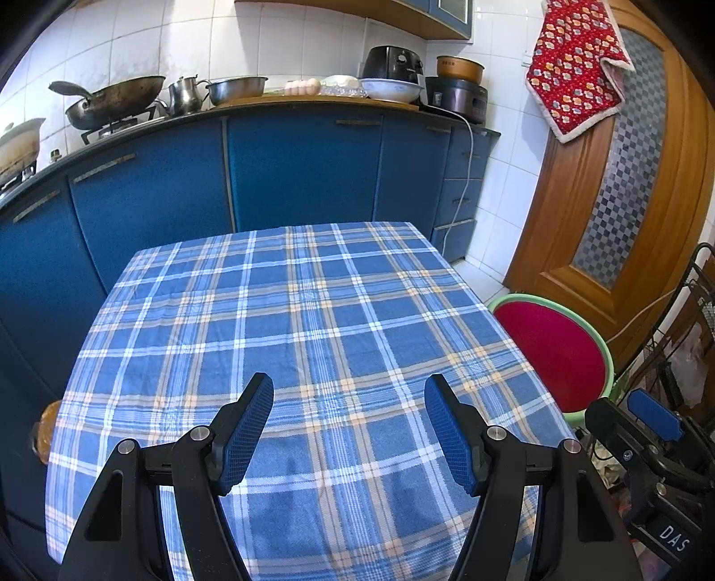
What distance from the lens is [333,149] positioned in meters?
0.671

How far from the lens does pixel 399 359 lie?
276 mm

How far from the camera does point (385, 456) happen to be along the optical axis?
19.7 centimetres

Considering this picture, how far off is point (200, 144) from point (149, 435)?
0.565m

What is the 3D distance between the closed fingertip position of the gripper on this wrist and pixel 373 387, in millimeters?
127

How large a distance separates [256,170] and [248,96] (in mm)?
336

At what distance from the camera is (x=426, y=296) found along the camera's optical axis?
1.172 feet

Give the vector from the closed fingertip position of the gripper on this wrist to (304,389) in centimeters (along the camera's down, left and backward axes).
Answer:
(4.3, 4.3, -11.3)

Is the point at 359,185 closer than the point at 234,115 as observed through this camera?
No

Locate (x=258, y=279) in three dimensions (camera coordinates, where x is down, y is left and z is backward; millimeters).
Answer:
(-37, 130, -371)

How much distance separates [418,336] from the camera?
11.85 inches

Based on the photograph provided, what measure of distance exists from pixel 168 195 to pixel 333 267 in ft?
1.418

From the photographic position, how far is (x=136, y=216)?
452 millimetres

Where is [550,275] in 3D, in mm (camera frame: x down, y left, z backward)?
(-147, -973, -1087)

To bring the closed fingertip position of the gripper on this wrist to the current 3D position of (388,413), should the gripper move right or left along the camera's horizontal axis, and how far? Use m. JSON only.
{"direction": "right", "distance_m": 0.033}

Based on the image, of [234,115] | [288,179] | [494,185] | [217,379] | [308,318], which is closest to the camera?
[217,379]

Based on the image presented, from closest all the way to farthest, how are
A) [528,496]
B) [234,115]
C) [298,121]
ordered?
[528,496], [234,115], [298,121]

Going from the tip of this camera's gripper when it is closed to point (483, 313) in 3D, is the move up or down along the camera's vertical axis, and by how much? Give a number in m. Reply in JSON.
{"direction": "up", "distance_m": 0.023}

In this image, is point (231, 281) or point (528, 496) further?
point (231, 281)

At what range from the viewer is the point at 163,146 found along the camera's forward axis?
0.409m

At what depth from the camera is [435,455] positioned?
19.7 cm

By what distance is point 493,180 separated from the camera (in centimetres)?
119.4

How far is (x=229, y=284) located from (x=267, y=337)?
0.405ft

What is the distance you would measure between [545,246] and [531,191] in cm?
28.2

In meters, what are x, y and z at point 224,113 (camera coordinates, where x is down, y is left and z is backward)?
(-0.417, 0.276, -0.445)

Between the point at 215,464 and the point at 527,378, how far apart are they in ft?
1.000

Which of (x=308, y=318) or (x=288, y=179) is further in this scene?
(x=288, y=179)
